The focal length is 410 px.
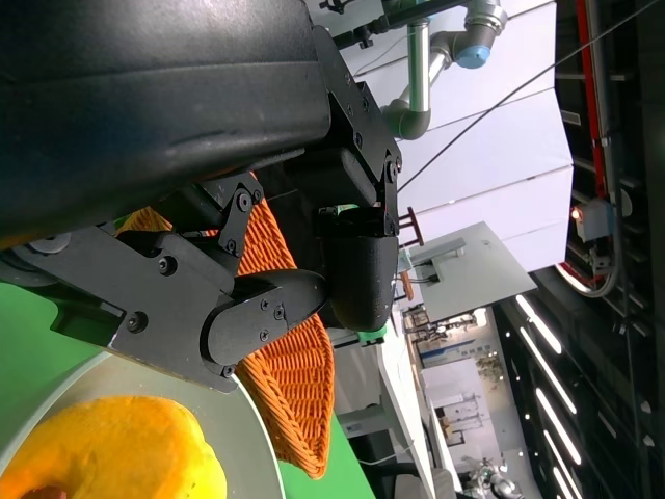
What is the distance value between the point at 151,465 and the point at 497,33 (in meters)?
1.734

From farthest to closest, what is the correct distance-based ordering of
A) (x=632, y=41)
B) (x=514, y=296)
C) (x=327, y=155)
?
(x=632, y=41) > (x=514, y=296) > (x=327, y=155)

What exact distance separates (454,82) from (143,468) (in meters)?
2.021

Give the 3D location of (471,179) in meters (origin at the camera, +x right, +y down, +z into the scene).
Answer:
(0.656, -0.351, 2.024)

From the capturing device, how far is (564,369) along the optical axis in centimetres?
520.6

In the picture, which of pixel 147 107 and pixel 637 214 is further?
pixel 637 214

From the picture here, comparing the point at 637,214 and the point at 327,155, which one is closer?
the point at 327,155

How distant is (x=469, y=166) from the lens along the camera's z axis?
6.585 ft

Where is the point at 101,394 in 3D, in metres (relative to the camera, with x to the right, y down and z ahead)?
(-0.112, 0.068, 0.191)

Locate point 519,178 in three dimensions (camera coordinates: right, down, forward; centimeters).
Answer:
(88.8, -35.4, 200.4)

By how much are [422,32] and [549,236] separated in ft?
4.794

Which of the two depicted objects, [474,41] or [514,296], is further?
[474,41]

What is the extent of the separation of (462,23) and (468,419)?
5.116 metres

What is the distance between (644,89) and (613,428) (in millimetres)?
4039

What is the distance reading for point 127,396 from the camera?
185mm

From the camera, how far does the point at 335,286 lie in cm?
16.9

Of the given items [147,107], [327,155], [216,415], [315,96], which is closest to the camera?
[147,107]

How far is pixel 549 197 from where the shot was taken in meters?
2.074

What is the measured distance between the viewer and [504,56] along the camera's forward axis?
1805mm

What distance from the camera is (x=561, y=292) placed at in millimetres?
5145

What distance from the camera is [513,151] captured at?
1.970 m

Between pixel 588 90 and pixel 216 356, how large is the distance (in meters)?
4.668

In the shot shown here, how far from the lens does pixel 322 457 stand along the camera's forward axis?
357mm
